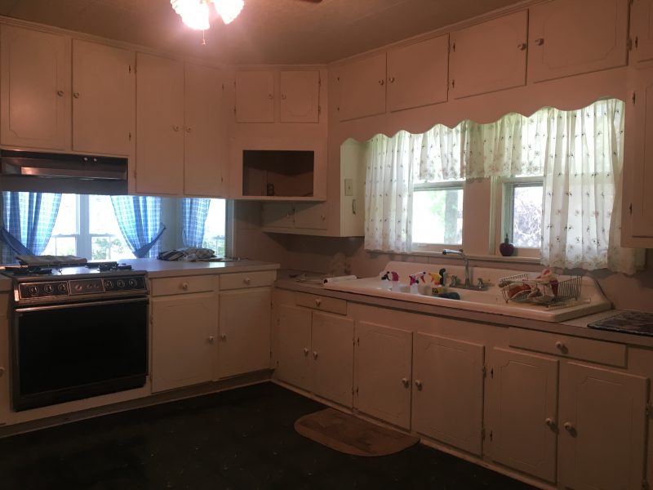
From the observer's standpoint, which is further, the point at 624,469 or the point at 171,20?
the point at 171,20

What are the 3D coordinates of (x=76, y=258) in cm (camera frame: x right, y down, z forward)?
(-171, 9, 349)

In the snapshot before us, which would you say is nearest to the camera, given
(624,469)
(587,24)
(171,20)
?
(624,469)

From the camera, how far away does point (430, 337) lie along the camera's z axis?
2.78 metres

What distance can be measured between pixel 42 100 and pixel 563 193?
3169mm

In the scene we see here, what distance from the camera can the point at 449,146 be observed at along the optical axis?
337 cm

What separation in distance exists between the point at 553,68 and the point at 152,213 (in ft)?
15.2

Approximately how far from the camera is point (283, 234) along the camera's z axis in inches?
182

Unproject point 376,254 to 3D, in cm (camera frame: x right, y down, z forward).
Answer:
(38, 7, 387)

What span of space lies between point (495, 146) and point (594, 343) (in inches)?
55.2

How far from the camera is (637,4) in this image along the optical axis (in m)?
2.30

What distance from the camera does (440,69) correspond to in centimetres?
315

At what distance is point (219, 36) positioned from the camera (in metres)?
3.32

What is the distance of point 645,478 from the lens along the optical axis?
2.04 m

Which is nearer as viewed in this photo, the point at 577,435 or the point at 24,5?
the point at 577,435

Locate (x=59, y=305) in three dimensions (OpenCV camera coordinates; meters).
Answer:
(-1.54, 0.35, 2.94)

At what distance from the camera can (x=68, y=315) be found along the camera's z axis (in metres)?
2.98

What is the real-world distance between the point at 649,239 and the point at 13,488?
3.07 metres

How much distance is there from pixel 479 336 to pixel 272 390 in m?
1.75

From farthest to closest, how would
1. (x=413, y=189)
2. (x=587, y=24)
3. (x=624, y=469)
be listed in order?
(x=413, y=189)
(x=587, y=24)
(x=624, y=469)

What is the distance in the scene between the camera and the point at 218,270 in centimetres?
361

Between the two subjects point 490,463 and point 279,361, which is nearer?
point 490,463

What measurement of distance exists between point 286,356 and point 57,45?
257 cm
